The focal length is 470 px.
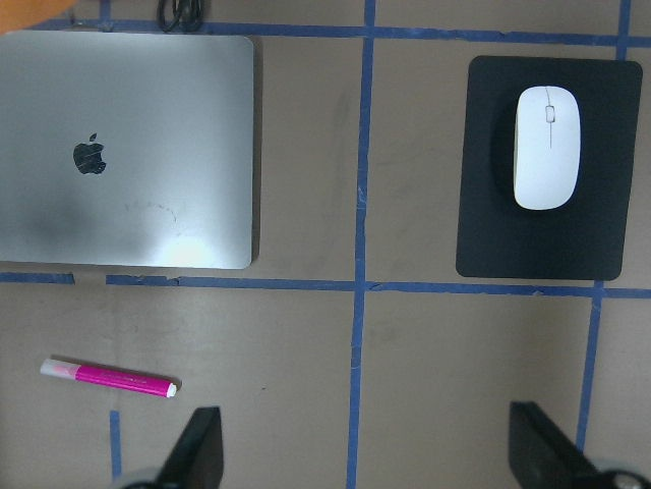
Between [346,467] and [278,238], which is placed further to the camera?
[346,467]

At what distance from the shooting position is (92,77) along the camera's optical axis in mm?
425

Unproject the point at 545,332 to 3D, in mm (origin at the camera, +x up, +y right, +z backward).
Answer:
(-86, 218, -469)

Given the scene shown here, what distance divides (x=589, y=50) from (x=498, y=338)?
0.283 m

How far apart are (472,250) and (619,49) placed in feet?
0.741

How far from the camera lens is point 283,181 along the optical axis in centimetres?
44.5

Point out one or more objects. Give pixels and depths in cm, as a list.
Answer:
- mouse [548,149]: 42.0 cm

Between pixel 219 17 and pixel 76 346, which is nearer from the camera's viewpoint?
pixel 219 17

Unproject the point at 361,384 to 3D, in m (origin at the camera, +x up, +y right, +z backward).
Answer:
(-0.139, 0.035, -0.476)

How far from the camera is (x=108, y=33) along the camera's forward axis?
1.379ft

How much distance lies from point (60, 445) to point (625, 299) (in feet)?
1.925

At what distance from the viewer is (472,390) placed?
478 mm

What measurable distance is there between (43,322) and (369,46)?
408 mm

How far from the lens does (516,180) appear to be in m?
0.428

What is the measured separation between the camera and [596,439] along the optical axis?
48.7 centimetres

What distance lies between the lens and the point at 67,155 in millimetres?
434

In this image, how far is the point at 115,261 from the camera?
0.448 meters
